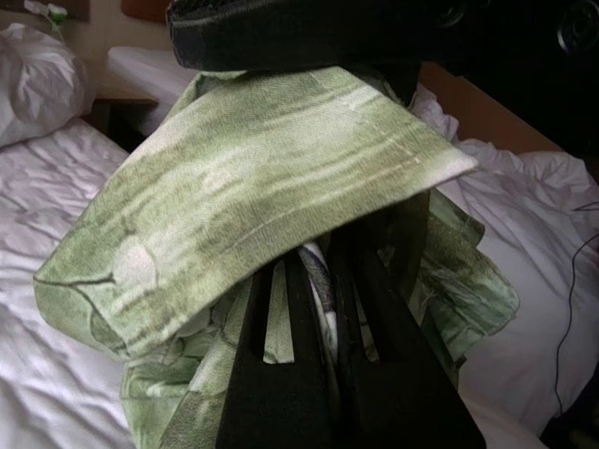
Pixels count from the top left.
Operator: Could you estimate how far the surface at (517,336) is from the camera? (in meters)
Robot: It's 1.049 meters away.
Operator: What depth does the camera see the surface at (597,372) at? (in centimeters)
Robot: Roughly 110.8 centimeters.
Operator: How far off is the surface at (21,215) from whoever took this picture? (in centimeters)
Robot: Looks like 70.1 centimeters.
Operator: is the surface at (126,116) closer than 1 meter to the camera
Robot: no
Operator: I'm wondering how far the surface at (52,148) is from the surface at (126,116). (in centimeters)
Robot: About 94.2 centimeters apart.
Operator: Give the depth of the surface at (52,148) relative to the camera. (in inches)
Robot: Looks like 36.4 inches.
